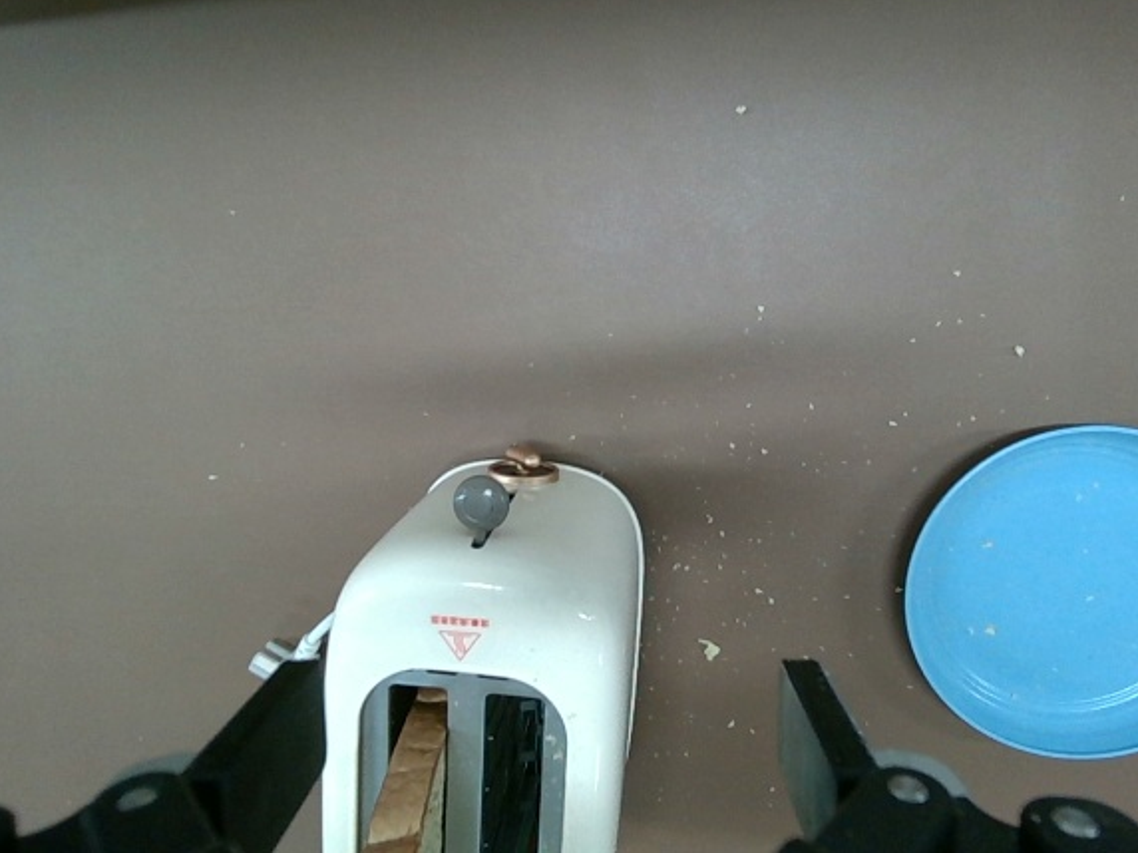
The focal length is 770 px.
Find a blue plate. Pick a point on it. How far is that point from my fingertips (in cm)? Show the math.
Where the fingertips would meet: at (555, 675), depth ~ 16.4 cm
Blue plate: at (1071, 573), depth ~ 44.8 cm
Ahead = object depth - fingertip depth = 44.8 - 16.4 = 28.4 cm
Right of the fingertips ~ 28.5 cm
Down from the fingertips ~ 4.9 cm
Total distance = sqrt(ahead**2 + right**2 + down**2) = sqrt(28.4**2 + 28.5**2 + 4.9**2) = 40.5 cm
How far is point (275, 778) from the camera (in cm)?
12.7
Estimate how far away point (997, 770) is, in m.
0.47
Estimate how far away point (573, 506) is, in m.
0.40
